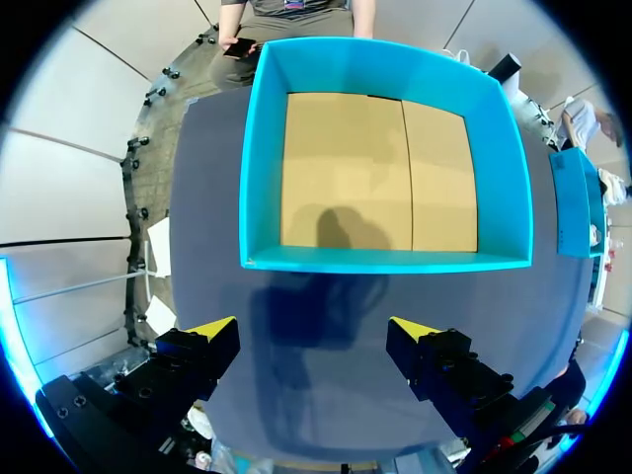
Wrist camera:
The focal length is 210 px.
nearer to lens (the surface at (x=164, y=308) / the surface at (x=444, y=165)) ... The surface at (x=444, y=165).
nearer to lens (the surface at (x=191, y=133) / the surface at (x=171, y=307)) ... The surface at (x=191, y=133).
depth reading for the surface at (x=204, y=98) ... 13.0 in.
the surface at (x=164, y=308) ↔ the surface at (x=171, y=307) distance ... 2.9 in.
